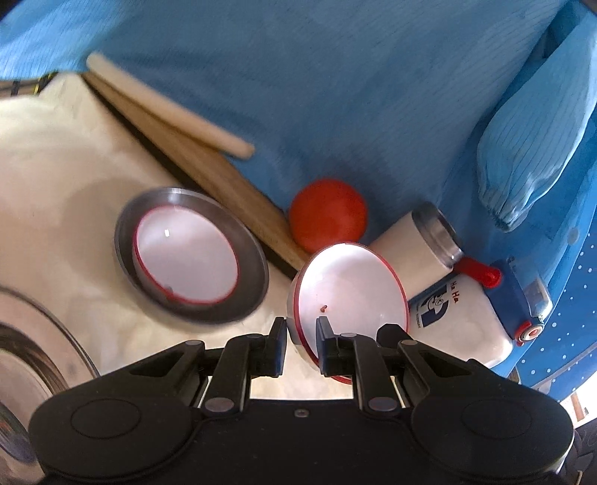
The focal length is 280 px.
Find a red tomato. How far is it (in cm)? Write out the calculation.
Position in the image: (328, 220)
Endpoints: (288, 223), (366, 204)
Size in the image = sqrt((366 - 288)^2 + (223 - 204)^2) = 80 px
True size ≈ 7.1 cm
Distance = focal length * true size / size in the image = 280 * 7.1 / 80 = 24.9 cm
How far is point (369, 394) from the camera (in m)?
0.06
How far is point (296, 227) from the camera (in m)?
0.24
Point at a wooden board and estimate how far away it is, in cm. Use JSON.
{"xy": [208, 167], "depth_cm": 24.5}
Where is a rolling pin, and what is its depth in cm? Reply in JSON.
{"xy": [168, 108], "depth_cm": 22.1}
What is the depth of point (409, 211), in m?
0.23
